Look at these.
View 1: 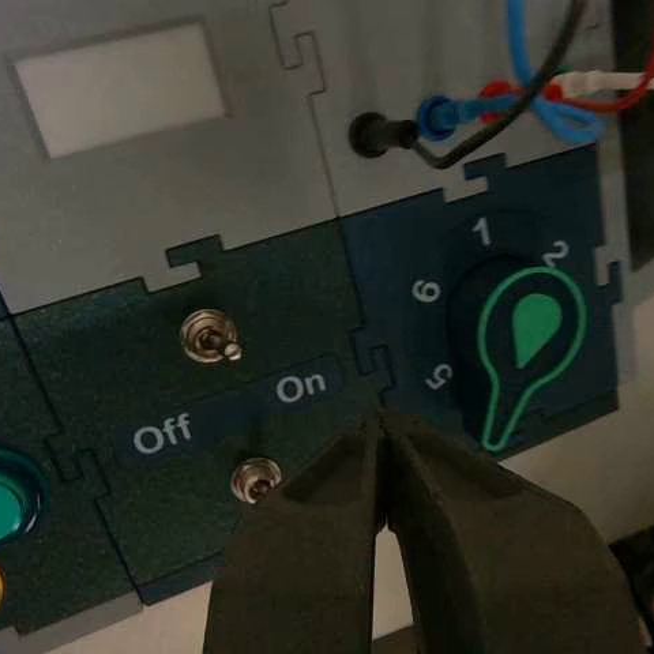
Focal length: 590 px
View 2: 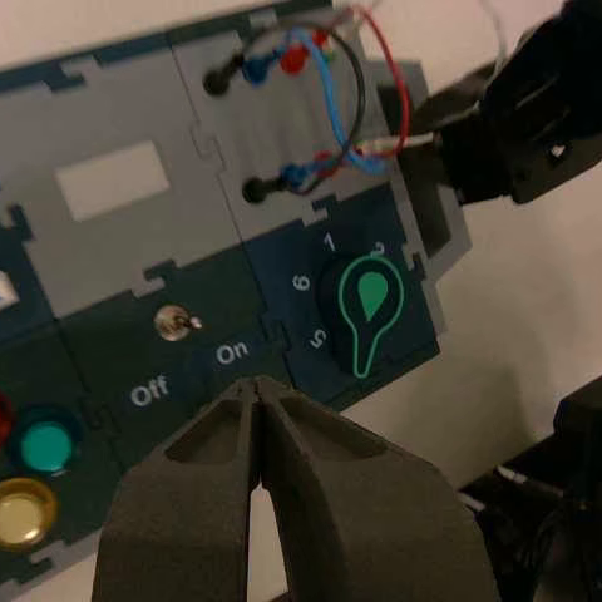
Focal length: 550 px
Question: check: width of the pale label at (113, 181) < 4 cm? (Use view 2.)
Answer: yes

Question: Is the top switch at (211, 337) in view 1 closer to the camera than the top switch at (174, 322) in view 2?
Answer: yes

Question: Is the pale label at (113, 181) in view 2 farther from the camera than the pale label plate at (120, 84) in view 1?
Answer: yes

